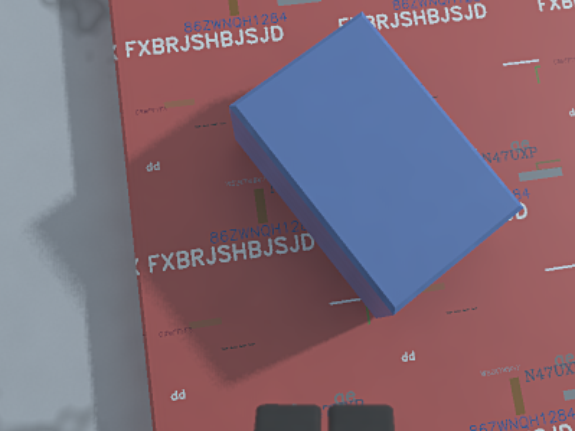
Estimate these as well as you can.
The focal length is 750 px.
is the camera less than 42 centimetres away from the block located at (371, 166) yes
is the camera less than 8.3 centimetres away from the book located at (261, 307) no
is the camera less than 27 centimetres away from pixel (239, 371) yes
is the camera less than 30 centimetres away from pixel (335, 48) yes
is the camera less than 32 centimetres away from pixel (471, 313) yes
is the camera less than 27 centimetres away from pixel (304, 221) yes
